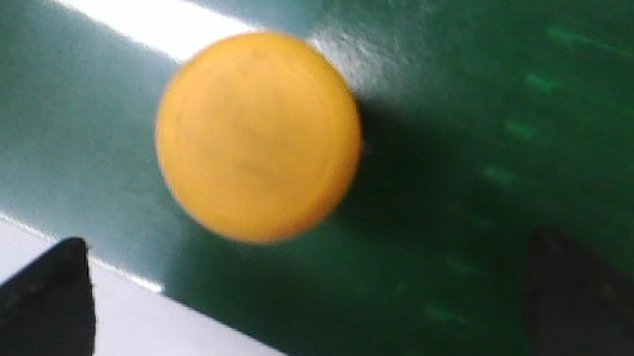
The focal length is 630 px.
> How much up or down, in end-effector terms, separates the jaws' aim from the yellow button, in millimeters? Digits only. Count up as positive.
24
> Along the tool's pointing axis, how far past the tip is the yellow button, in millimeters? Digits only.
11
> Determine if the yellow button is positioned left of the end effector. Write 1 for yes and 0 for no.
1
